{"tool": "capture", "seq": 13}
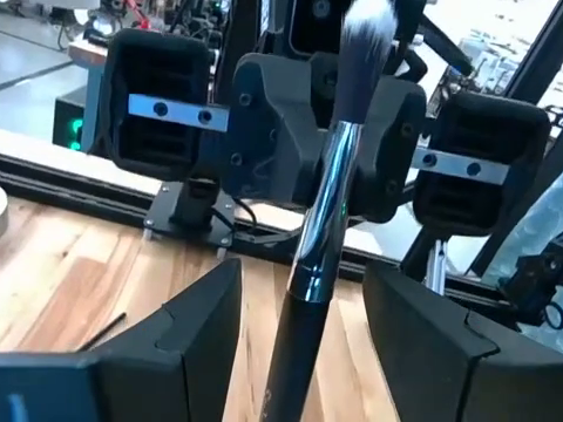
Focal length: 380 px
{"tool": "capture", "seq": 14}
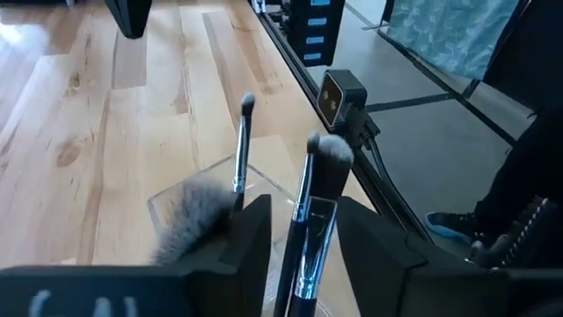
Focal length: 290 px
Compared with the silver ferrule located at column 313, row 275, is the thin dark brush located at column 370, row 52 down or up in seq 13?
up

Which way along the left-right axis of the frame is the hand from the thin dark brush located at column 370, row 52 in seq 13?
left

